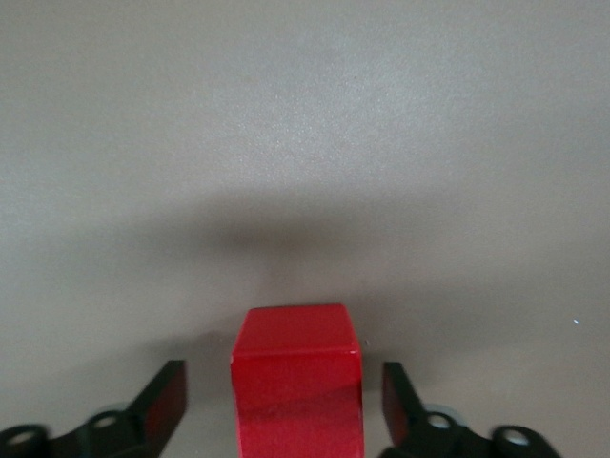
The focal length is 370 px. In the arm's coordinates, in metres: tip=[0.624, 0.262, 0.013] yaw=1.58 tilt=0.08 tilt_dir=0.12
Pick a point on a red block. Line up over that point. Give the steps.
Red block: at (297, 377)
Spot straight below the gripper: (284, 372)
Offset right in the picture ≈ 0.007 m
Offset up in the picture ≈ 0.018 m
Picture right, in the arm's axes = (cos(yaw), sin(yaw)) = (cos(1.58), sin(1.58)) = (-0.009, 1.000)
Picture up, in the arm's axes = (-sin(yaw), cos(yaw)) = (-1.000, -0.009)
Move = offset right × picture right + offset up × picture up = 0.007 × (-0.009, 1.000) + 0.018 × (-1.000, -0.009) = (-0.018, 0.007) m
Target = tip + move = (0.624, 0.262) + (-0.018, 0.007) = (0.606, 0.269) m
Distance to move = √((-0.018)² + 0.007²) = 0.019 m
Already lined up (within 0.02 m)? 0.019 < 0.02, so yes
